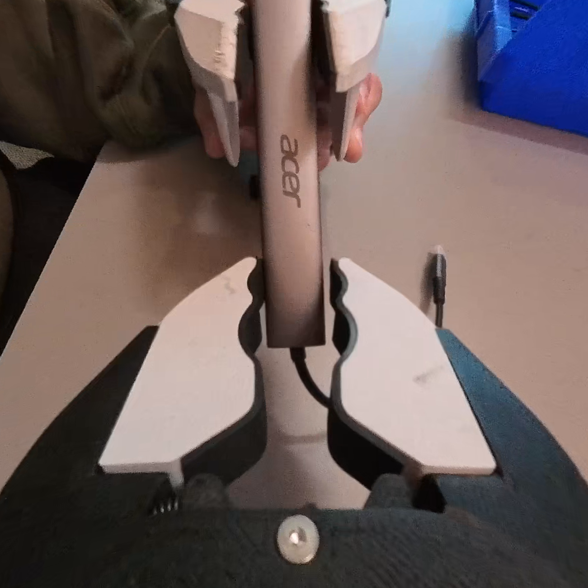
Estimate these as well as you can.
what is distance of the point at column 68, row 171 to the camera
A. 0.844 m
B. 0.507 m
C. 0.305 m
C
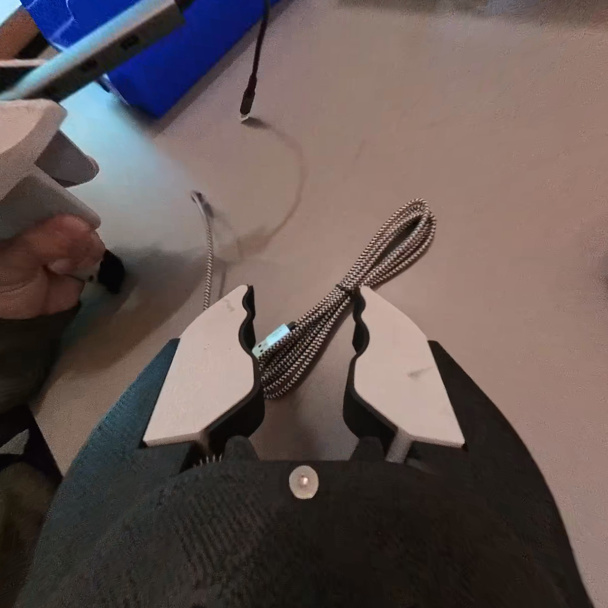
what is distance of the point at column 527, row 49 to the camera
A. 0.202 m
B. 0.289 m
C. 0.141 m
A
